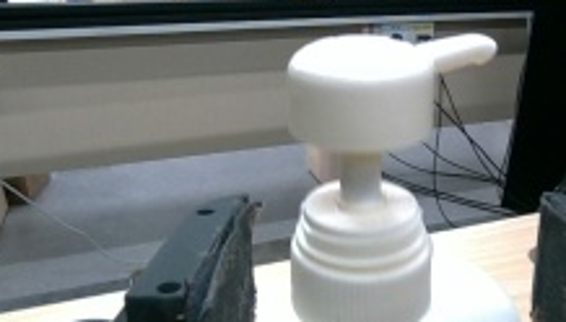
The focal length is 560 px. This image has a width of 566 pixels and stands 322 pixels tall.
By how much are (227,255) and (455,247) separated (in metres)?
0.497

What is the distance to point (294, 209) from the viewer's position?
6.563 feet

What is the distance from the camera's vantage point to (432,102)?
0.116 meters

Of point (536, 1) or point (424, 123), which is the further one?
point (536, 1)

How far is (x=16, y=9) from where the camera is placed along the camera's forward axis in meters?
0.988

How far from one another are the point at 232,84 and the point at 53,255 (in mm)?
779

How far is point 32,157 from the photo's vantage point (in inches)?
61.31

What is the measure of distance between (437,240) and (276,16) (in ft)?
2.025

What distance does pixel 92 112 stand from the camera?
154.4 centimetres

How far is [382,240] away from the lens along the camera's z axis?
0.405 ft

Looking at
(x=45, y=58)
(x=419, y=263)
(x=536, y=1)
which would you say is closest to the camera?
(x=419, y=263)

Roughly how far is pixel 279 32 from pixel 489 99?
2.372 feet

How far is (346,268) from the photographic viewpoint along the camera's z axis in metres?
0.124

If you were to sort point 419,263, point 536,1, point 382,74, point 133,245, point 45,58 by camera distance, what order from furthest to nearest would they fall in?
1. point 133,245
2. point 45,58
3. point 536,1
4. point 419,263
5. point 382,74

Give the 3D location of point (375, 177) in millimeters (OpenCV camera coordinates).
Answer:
(20, 4, 121)

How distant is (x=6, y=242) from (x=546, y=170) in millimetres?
1667

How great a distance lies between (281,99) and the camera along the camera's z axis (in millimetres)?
1641

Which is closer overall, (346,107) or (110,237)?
(346,107)

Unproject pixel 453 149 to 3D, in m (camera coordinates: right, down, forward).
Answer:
(0.611, -0.042, 1.963)

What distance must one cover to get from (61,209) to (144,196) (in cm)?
28.5

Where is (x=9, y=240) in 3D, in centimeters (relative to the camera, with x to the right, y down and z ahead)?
(-87.2, 25.8, 190.0)

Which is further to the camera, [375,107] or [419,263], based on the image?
[419,263]

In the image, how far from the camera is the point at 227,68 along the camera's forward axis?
5.171ft
